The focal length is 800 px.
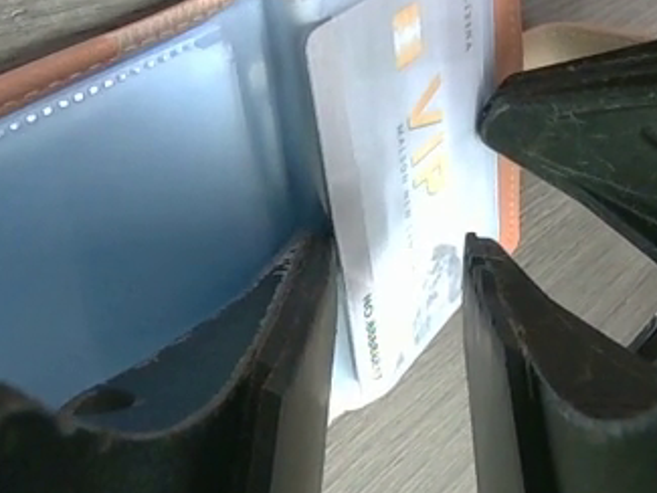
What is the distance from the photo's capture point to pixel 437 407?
8.99 inches

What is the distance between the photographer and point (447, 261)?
0.187m

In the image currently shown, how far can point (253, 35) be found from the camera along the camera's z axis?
12.4cm

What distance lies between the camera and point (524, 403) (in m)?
0.075

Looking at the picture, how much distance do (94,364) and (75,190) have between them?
0.029m

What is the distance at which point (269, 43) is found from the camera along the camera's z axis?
12.8cm

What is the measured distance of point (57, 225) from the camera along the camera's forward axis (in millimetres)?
112

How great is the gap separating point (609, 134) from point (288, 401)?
0.339 ft

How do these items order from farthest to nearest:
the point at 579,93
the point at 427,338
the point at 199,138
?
1. the point at 427,338
2. the point at 579,93
3. the point at 199,138

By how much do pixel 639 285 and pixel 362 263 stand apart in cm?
21.4

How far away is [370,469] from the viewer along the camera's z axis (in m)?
0.213

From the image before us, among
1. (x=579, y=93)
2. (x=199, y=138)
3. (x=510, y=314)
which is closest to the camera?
(x=510, y=314)

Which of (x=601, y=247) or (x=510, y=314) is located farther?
(x=601, y=247)

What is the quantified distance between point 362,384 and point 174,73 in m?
0.087

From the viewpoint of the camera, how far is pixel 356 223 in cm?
15.4

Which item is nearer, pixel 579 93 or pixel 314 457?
pixel 314 457

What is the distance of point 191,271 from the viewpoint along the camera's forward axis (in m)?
0.133

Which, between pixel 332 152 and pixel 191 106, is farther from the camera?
pixel 332 152

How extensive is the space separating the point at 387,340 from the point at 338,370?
0.014 m

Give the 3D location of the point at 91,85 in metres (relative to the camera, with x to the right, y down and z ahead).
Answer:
(-0.031, -0.022, 0.108)

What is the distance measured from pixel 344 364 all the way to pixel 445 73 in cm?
6.4

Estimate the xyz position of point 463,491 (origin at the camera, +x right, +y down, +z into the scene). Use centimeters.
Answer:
(4.5, 8.0, 26.6)

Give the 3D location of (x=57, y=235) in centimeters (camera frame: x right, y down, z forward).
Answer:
(-3.7, -0.2, 11.3)
